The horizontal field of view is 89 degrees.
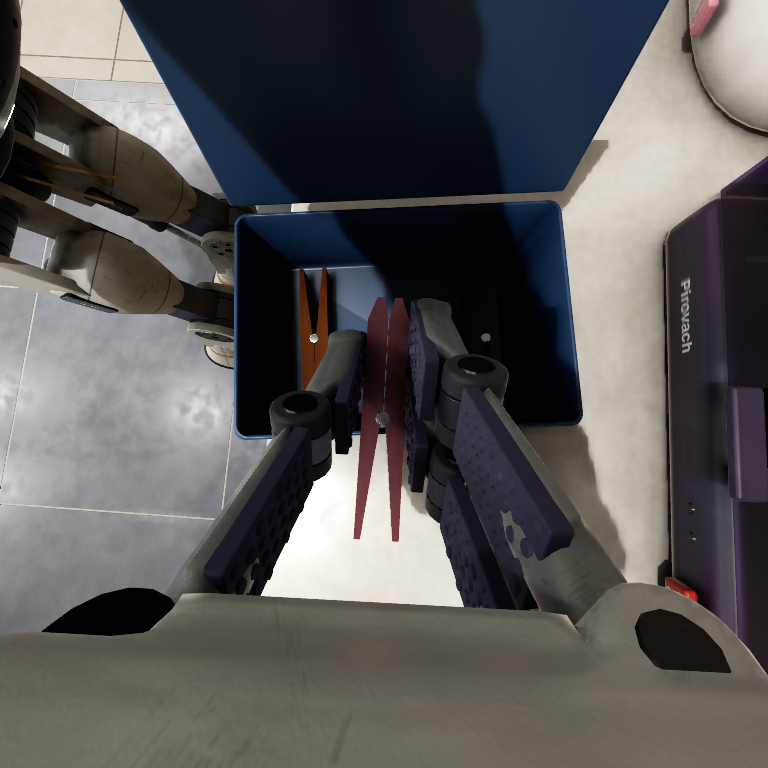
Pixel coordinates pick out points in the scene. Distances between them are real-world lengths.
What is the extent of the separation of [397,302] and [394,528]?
84mm

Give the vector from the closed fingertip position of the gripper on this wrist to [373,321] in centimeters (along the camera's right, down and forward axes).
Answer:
(-0.5, -2.2, 1.9)

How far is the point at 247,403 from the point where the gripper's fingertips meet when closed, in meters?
0.09

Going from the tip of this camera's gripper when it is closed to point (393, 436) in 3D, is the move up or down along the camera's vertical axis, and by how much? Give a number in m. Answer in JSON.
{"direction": "down", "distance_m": 0.022}

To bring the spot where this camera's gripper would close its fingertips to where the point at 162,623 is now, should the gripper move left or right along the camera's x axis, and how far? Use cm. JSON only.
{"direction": "left", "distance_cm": 2.3}

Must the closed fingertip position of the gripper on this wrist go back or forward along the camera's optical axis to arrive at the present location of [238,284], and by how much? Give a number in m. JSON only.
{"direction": "forward", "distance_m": 0.057}

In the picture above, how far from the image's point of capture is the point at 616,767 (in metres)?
0.03

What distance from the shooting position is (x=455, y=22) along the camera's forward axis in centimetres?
11.9

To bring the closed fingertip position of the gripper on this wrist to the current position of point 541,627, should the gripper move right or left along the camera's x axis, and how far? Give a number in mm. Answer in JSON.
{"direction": "right", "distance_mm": 16}

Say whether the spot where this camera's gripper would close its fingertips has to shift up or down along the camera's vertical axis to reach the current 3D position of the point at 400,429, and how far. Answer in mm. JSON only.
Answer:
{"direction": "down", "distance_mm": 19}

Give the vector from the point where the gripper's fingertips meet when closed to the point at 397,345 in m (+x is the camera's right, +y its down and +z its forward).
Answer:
(0.005, -0.012, 0.018)

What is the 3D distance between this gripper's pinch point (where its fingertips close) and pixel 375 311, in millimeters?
33

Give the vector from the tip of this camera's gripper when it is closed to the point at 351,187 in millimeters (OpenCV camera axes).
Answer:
(-15, -88, 49)

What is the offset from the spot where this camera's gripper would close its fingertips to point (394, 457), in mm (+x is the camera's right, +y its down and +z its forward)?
(3, 29, 12)

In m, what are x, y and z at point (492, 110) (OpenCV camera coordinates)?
(0.041, -0.103, 0.147)

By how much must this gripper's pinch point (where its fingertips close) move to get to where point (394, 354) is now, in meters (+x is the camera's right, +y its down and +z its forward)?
(0.003, -0.009, 0.018)

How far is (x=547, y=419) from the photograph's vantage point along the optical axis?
21.1 cm

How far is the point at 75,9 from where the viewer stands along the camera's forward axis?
4.082ft
